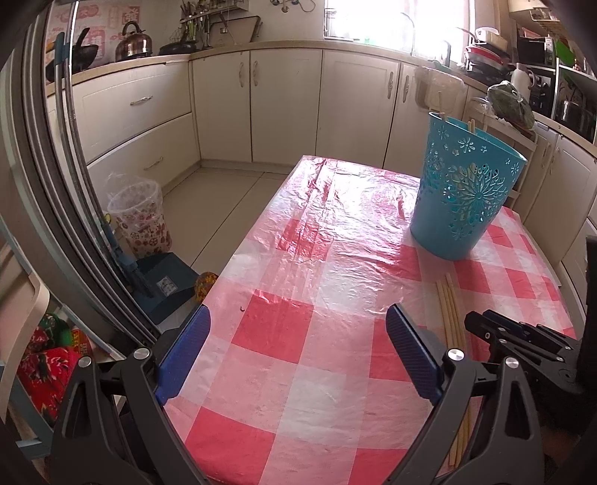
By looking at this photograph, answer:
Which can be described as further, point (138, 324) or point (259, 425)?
point (138, 324)

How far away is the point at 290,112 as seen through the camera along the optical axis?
3.419 ft

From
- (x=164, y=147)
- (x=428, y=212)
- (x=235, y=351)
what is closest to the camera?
(x=235, y=351)

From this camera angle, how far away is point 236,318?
178mm

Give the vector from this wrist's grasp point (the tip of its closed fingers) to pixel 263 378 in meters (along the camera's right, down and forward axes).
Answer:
(-0.023, 0.062, 0.012)

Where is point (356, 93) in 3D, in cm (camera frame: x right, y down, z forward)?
(28.6, -71.0, 90.2)

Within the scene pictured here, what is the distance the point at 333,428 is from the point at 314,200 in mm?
274

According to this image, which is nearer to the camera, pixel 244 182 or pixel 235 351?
pixel 235 351

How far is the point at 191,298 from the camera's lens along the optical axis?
2.223ft

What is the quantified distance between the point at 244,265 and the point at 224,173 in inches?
49.26

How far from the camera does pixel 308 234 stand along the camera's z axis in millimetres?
266

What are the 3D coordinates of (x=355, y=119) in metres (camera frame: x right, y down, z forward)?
(0.290, -0.606, 0.992)

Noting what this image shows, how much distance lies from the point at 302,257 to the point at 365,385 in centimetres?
14.0

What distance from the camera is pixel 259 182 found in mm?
1247

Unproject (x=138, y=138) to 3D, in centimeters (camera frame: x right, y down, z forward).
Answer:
(-72.4, -47.8, 79.0)

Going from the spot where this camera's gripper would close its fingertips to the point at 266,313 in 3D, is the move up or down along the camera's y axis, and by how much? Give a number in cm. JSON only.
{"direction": "down", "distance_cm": 2.4}

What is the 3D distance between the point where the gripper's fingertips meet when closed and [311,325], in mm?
61

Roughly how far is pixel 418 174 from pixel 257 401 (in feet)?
4.16

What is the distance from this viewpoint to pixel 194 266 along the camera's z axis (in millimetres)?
792

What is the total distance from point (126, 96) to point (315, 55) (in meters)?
0.88

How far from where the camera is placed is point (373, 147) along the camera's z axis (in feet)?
3.49

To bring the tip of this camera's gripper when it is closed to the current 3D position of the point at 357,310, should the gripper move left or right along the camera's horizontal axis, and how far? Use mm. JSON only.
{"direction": "right", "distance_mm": 54}

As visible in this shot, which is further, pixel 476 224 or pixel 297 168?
pixel 297 168

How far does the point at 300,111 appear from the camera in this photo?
1027 mm

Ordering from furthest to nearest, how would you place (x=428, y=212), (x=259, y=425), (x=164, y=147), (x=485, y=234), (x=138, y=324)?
(x=164, y=147) > (x=138, y=324) > (x=485, y=234) > (x=428, y=212) > (x=259, y=425)

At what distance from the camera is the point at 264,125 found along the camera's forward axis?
1120 millimetres

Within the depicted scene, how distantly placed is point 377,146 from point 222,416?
1.21 meters
